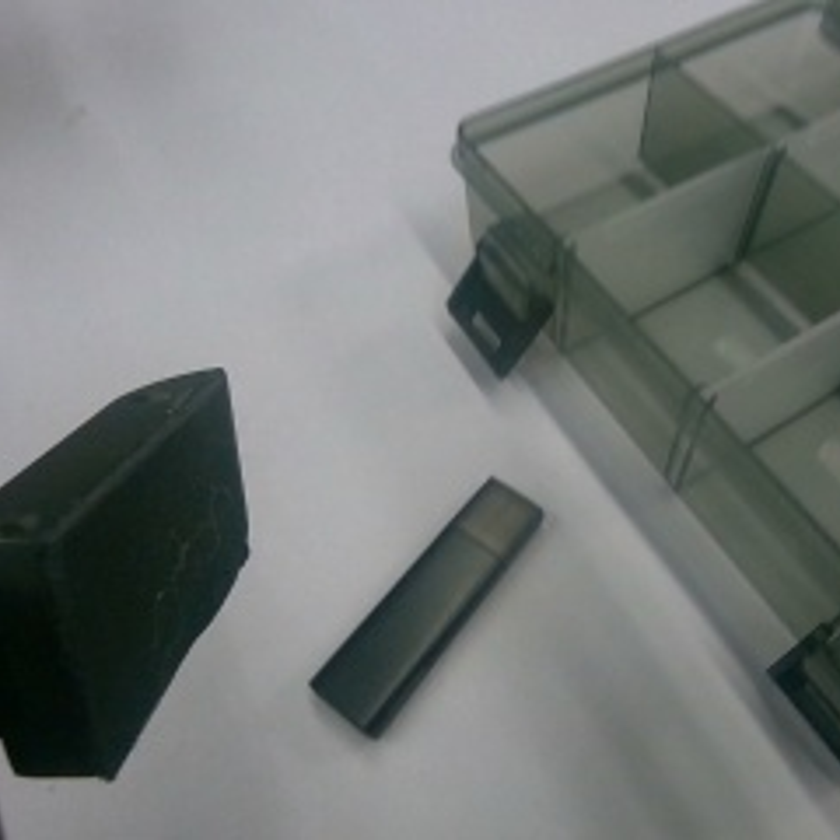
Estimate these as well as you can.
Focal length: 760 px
Q: Planning a pinch grasp on the USB flash drive: how wide is it? Tell me briefly.
A: The USB flash drive: about 0.016 metres.
Q: Okay, and how long is the USB flash drive? Tell me briefly.
A: Roughly 0.060 metres.
